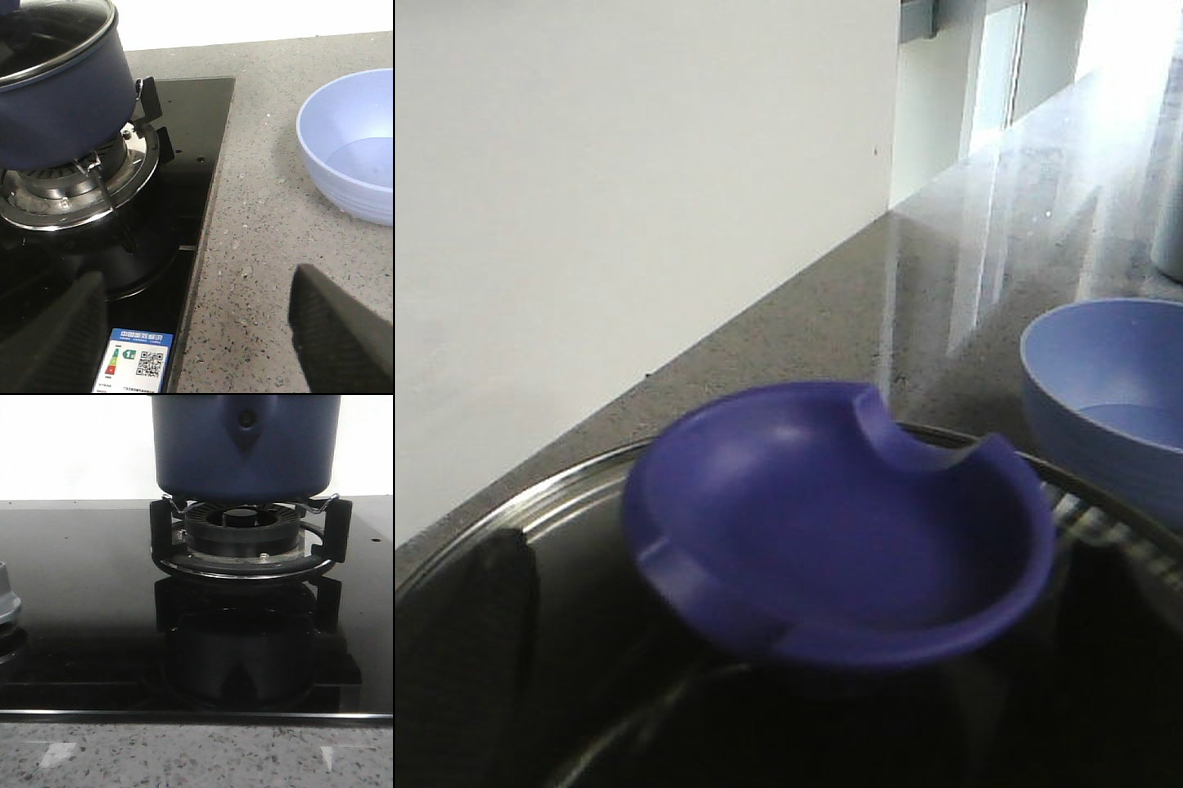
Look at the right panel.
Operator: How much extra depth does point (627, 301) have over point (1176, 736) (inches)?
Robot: 14.6 in behind.
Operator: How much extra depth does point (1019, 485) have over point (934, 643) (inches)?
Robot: 0.9 in behind.
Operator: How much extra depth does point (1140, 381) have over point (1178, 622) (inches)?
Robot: 14.6 in behind.
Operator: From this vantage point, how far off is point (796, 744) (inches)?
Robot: About 7.5 in from the camera.
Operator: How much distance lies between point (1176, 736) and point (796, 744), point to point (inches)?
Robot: That's roughly 4.6 in.
